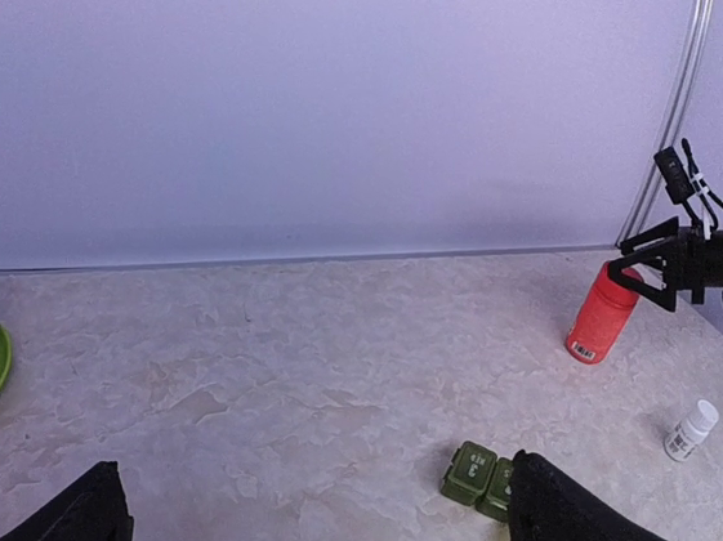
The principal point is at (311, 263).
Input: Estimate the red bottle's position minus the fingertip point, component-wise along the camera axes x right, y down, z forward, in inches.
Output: (11.8, -0.4, 11.7)
